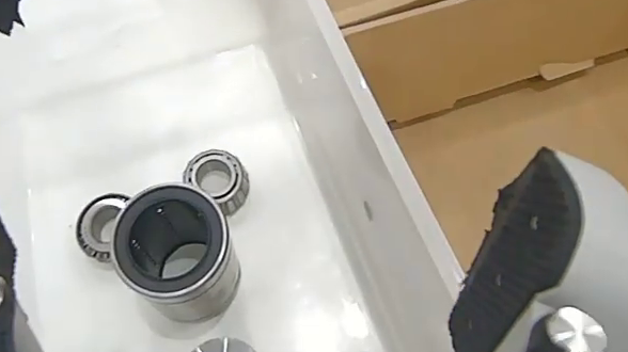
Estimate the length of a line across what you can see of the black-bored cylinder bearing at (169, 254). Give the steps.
True size ≈ 5.0 cm
Edges: (115, 269), (231, 239)
Size in the image = √((231 - 115)² + (269 - 239)²) = 120 px
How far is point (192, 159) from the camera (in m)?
0.29
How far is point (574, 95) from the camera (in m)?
0.30
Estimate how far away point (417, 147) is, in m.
0.30
